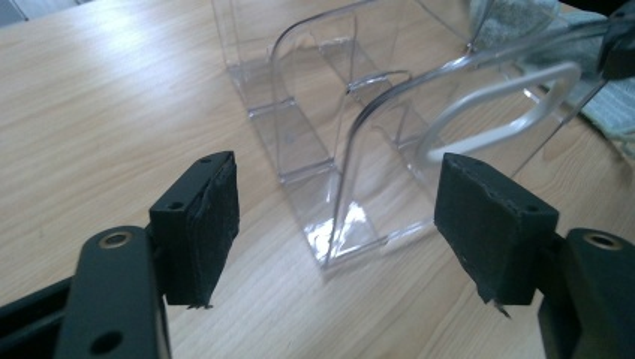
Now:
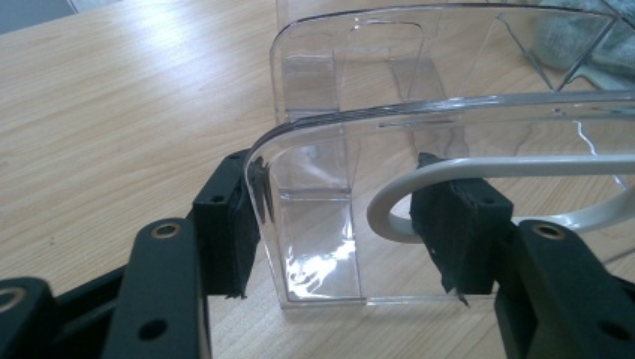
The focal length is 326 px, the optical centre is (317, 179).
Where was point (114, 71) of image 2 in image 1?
[83, 73]
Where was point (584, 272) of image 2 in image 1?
on the gripper
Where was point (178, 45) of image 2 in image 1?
[145, 47]
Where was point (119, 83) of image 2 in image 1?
[89, 84]
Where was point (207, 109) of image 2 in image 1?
[179, 106]
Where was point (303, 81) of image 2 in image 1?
[267, 76]
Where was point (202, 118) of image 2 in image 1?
[176, 114]
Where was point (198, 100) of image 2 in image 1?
[170, 98]
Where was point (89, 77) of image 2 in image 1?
[58, 80]
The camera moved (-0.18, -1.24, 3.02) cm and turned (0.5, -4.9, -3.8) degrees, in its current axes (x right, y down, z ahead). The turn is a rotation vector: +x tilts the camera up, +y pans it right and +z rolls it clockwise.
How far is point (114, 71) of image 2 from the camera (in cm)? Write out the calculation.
In image 1: (83, 73)
Lens distortion: small
Without the rotation = (83, 73) rotated by (-0.5, 4.9, 3.8) degrees = (130, 68)
Parallax in x = 130 - 114 = 16 px
Pixels from centre = 130 - 317 = -187 px
Depth = (focal length * move right - pixels from centre * move ahead) / parallax = (326 * (-0.18) - (-187) * 3.02) / 16 = (-58.68 - (-564.74)) / 16 = 506.06 / 16 = 31.6 cm
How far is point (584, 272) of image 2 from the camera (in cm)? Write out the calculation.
In image 1: it moves with the camera, so can't triangulate
Depth by eye: about 6.0 cm
